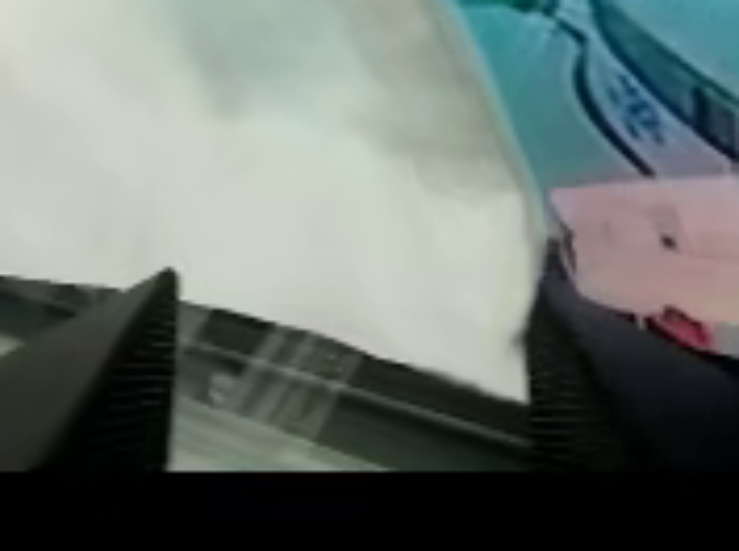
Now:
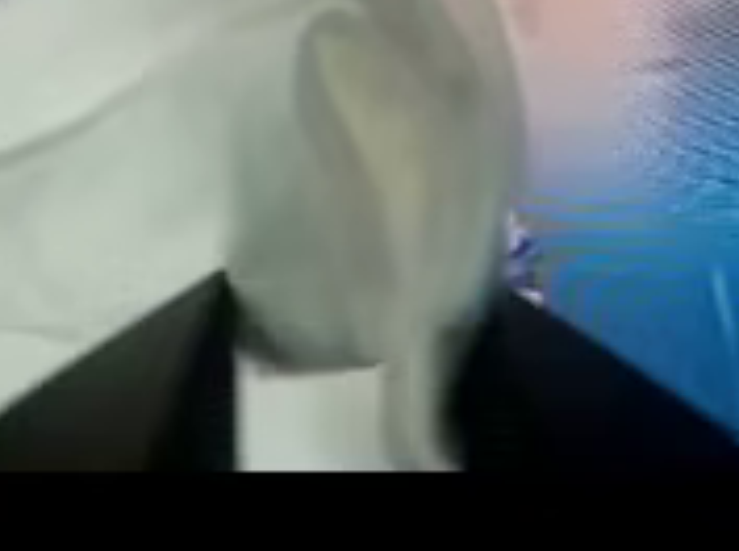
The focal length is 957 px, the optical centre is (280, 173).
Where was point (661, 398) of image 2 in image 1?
on the gripper
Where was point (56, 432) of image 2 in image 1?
on the gripper
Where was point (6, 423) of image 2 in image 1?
on the gripper
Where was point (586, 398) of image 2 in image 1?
on the gripper
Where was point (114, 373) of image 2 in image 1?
on the gripper
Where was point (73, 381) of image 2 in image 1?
on the gripper
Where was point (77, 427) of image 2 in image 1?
on the gripper
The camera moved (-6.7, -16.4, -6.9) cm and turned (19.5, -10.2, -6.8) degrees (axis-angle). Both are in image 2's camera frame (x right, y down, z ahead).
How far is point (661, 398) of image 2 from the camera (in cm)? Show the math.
Match in image 1: it moves with the camera, so can't triangulate
Depth ≈ 12.0 cm
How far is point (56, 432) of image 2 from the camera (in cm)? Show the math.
Match in image 1: it moves with the camera, so can't triangulate
Depth ≈ 11.0 cm
